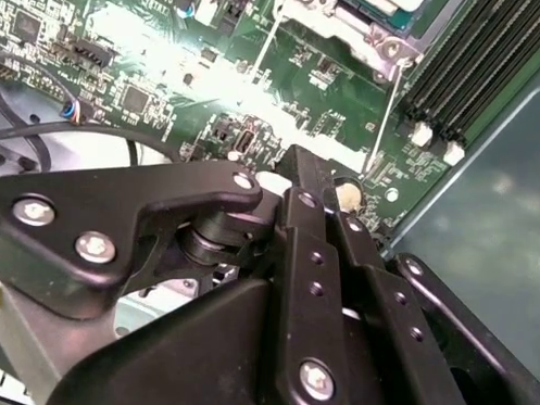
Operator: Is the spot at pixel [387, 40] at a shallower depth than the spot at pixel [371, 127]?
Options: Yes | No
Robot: Yes
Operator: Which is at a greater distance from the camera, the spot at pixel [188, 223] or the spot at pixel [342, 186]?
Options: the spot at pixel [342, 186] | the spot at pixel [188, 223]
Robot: the spot at pixel [342, 186]
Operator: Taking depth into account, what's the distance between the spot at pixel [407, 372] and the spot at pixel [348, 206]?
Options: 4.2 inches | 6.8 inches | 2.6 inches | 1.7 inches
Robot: 6.8 inches
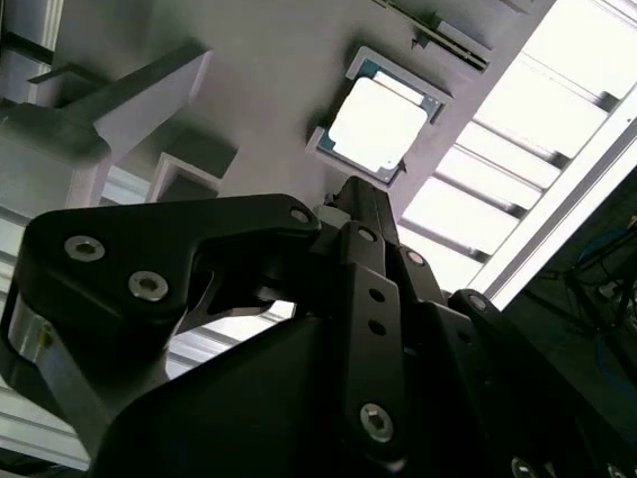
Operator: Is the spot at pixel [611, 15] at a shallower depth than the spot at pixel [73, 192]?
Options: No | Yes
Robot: No
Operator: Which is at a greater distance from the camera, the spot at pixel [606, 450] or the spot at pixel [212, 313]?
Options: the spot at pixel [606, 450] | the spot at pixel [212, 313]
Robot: the spot at pixel [212, 313]
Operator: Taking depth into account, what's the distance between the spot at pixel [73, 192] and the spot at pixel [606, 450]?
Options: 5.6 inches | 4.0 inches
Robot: 5.6 inches
